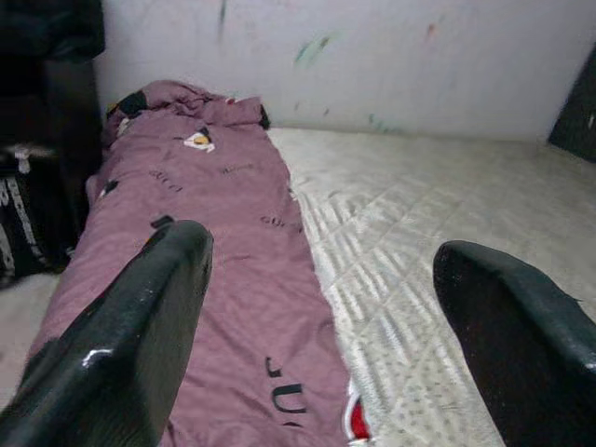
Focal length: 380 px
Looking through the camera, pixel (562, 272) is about 82 cm away.
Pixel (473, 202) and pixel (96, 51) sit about 106 cm from each other.
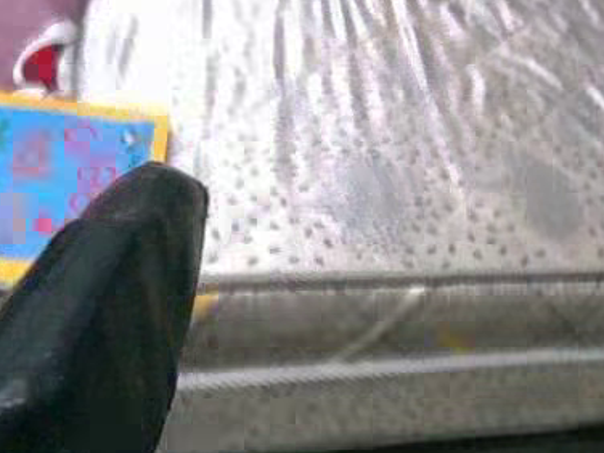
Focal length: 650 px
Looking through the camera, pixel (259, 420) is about 52 cm away.
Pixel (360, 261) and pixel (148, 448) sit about 39 cm from each other.
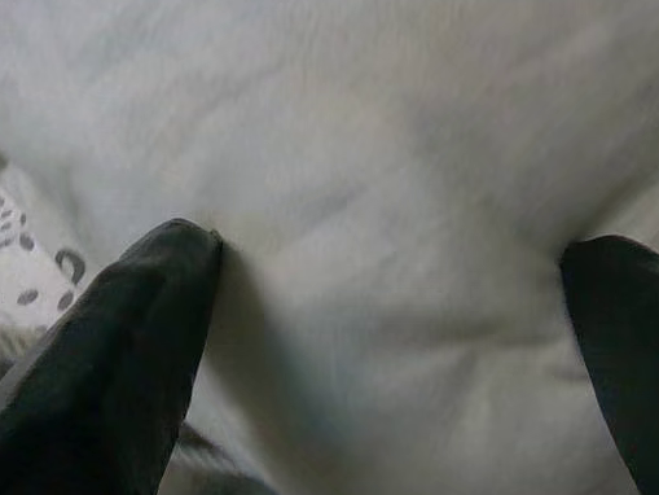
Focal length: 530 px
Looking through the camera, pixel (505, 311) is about 9 cm away.
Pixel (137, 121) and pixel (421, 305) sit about 6 cm from each other.
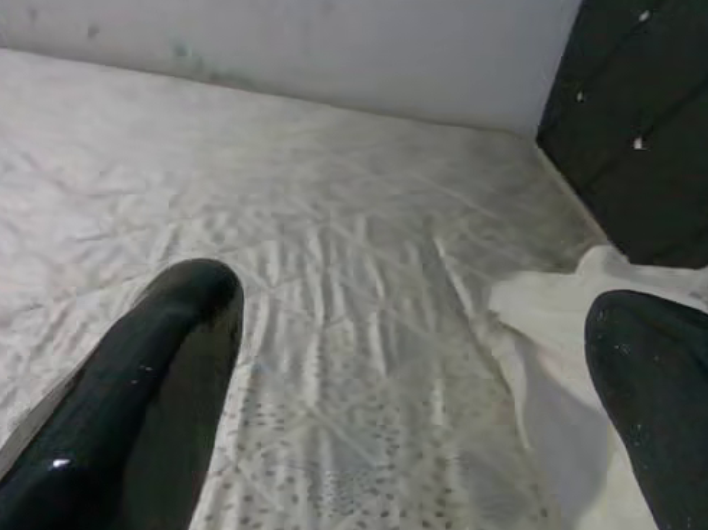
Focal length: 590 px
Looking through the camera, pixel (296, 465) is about 53 cm away.
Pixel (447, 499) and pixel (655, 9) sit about 87 cm from each other.
